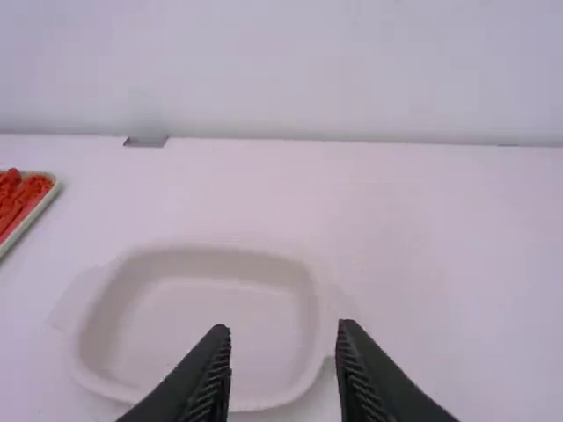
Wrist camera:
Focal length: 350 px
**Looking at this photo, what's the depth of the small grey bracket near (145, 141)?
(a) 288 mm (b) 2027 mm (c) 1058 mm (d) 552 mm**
(d)

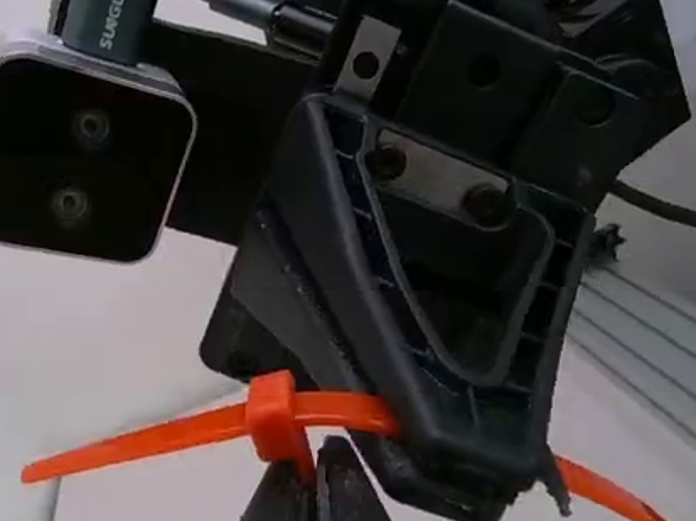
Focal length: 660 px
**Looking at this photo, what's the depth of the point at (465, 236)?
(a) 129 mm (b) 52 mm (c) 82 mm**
(a)

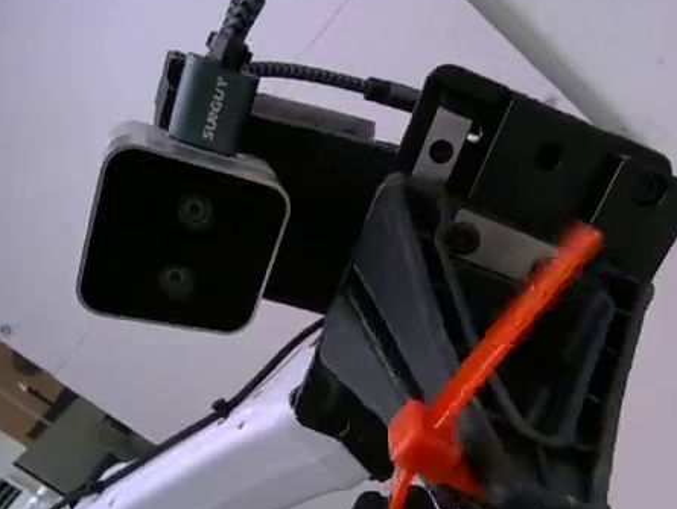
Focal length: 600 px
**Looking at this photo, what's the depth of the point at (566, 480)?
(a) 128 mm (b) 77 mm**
(b)

